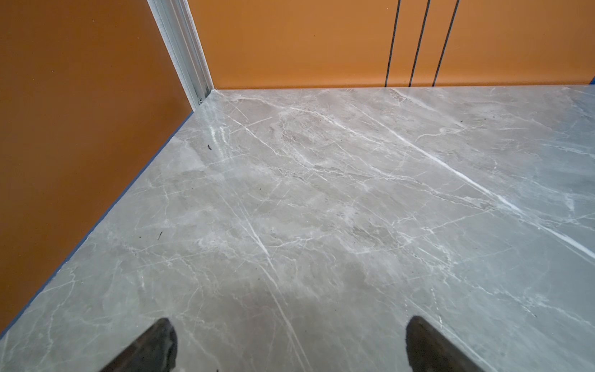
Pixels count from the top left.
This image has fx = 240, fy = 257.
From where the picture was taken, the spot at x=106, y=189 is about 28 centimetres away.
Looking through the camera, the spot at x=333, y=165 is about 27 centimetres away.
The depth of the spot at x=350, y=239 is 21 centimetres.
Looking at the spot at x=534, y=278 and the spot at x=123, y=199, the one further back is the spot at x=123, y=199.
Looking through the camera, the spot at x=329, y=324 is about 16 centimetres away.
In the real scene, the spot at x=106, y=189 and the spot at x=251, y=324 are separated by 25 centimetres, point to point.
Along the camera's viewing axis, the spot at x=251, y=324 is 17 centimetres out.
